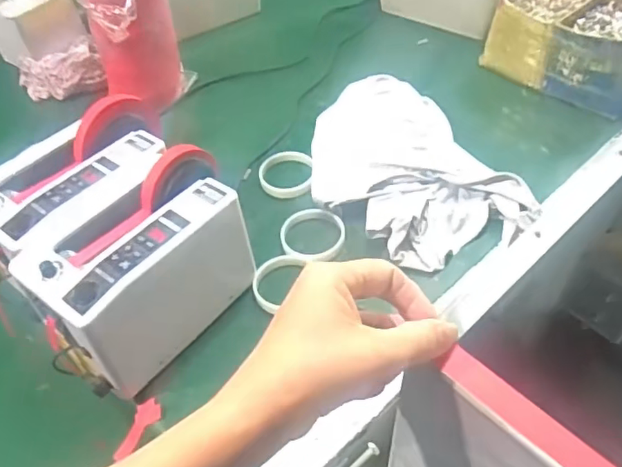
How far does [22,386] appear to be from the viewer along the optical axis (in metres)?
1.752

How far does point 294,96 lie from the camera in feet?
3.192

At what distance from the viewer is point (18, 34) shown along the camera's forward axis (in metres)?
1.023

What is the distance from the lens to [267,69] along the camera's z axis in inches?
40.54

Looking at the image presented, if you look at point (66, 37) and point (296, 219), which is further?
point (66, 37)

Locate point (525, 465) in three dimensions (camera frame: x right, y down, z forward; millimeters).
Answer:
(95, 103, 247)

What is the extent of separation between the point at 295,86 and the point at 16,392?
1394mm

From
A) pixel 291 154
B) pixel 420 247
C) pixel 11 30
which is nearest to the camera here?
pixel 420 247

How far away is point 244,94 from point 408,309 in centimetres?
78.4

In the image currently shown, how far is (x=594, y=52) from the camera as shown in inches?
31.98

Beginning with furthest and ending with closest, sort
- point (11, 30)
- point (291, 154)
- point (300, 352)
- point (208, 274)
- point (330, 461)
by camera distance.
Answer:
point (11, 30) > point (291, 154) > point (208, 274) > point (330, 461) > point (300, 352)

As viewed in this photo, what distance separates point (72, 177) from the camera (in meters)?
0.640

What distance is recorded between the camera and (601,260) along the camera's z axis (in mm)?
497

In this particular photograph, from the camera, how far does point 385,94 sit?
87.2 centimetres

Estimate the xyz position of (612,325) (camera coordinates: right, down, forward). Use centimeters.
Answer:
(28.4, 8.6, 52.3)

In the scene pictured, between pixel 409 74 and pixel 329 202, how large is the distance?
0.386 m

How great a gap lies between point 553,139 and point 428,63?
0.866ft

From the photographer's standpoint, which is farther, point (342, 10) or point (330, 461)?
point (342, 10)

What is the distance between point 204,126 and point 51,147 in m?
0.275

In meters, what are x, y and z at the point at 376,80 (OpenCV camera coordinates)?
(0.104, -0.244, 0.885)

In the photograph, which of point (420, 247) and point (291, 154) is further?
point (291, 154)

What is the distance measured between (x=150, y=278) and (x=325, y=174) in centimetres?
32.2

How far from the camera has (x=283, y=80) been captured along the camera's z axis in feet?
3.294
